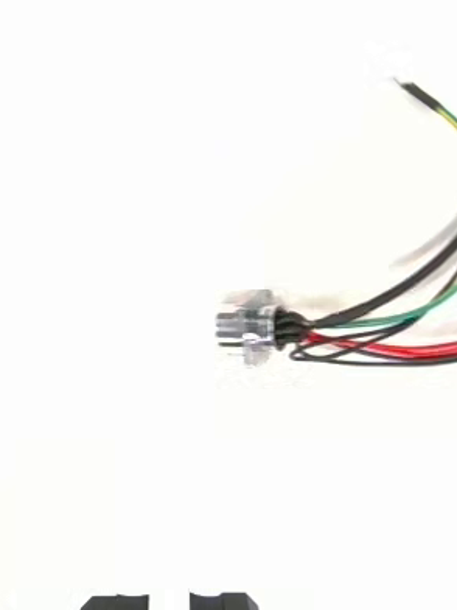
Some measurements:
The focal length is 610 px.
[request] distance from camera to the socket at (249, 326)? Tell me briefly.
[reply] The socket at (249, 326) appears at a camera distance of 11.6 inches.
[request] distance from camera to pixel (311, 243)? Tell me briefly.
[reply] Pixel (311, 243) appears at a camera distance of 12.0 inches.
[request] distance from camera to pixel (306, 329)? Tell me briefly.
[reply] Pixel (306, 329) appears at a camera distance of 11.5 inches.
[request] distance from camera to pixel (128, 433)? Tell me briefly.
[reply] Pixel (128, 433) appears at a camera distance of 12.8 inches.
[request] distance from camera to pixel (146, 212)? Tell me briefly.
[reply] Pixel (146, 212) appears at a camera distance of 12.5 inches.
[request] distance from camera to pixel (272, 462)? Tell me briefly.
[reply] Pixel (272, 462) appears at a camera distance of 12.4 inches.
